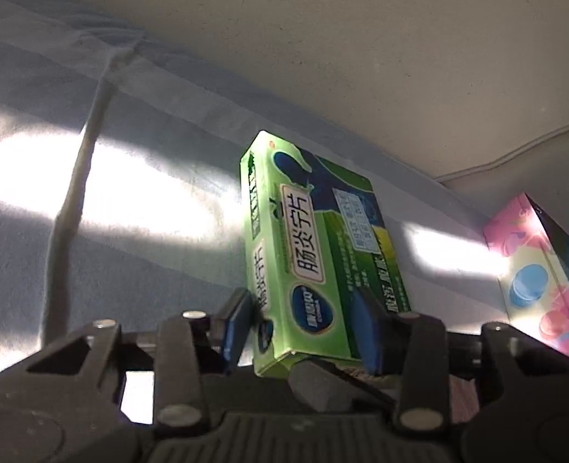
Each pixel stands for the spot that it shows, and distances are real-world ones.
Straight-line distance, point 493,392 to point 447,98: 15.7 inches.
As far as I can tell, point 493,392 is 2.7 inches from the camera.
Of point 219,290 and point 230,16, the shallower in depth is point 219,290.
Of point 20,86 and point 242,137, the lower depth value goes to point 20,86.
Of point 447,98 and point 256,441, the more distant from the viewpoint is point 447,98.
